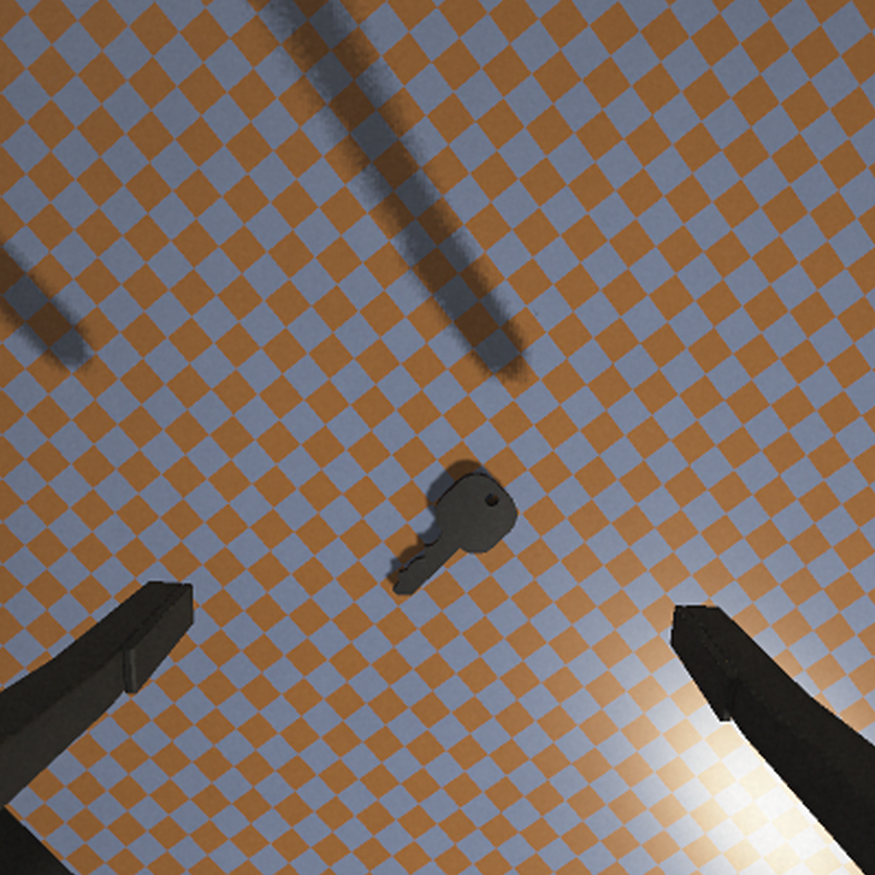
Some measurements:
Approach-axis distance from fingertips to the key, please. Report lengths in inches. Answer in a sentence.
Along where the gripper points, the separation between its tips and the key is 1.8in.
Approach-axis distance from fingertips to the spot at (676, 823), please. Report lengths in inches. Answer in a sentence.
Along where the gripper points, the separation between its tips and the spot at (676, 823) is 1.8in.
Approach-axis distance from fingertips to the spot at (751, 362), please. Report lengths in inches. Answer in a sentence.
Along where the gripper points, the separation between its tips and the spot at (751, 362) is 2.0in.
